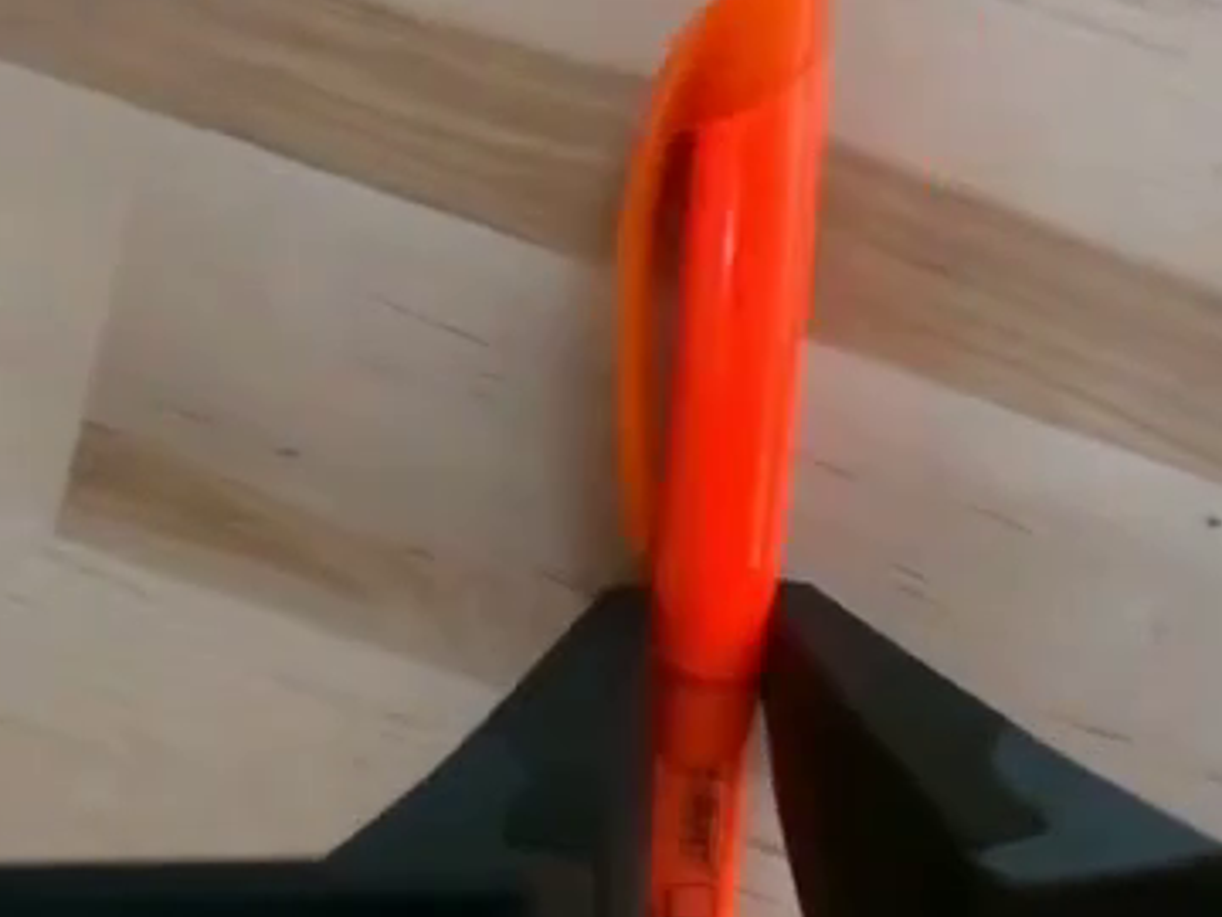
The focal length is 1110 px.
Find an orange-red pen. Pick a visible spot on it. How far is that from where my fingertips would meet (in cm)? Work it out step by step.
Where the fingertips would meet: pixel (722, 631), depth ≈ 10.9 cm
Orange-red pen: pixel (738, 106), depth ≈ 9.1 cm
Forward = object depth - fingertip depth = 9.1 - 10.9 = -1.8 cm
Right of the fingertips ≈ 0.0 cm
Down from the fingertips ≈ -4.6 cm
Straight-line distance = sqrt(forward^2 + right^2 + down^2) = sqrt((-1.8)^2 + 0.0^2 + (-4.6)^2) = 4.9 cm
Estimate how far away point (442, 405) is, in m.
0.105
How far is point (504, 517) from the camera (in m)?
0.108
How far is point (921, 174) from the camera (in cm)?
10.1
